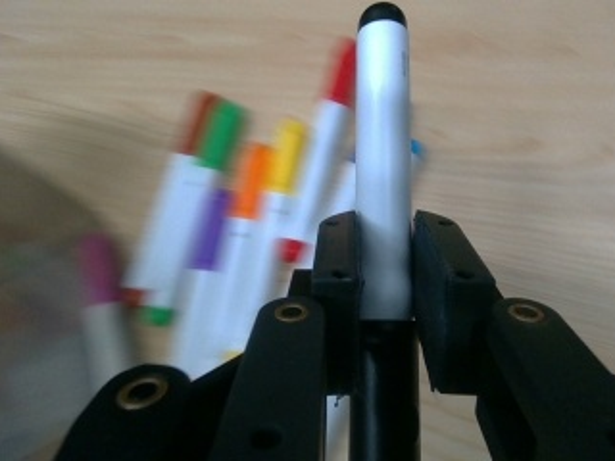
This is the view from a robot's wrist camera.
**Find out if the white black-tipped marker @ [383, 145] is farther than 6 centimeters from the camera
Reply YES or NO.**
YES

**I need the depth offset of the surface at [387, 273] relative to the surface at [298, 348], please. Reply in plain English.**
by 3 centimeters

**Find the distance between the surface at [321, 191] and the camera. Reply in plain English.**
22 centimeters from the camera.

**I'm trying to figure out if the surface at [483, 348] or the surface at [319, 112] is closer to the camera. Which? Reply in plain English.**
The surface at [483, 348] is nearer.

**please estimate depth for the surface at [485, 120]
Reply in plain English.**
21 centimeters.

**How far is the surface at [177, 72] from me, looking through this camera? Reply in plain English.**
Depth: 30 centimeters.

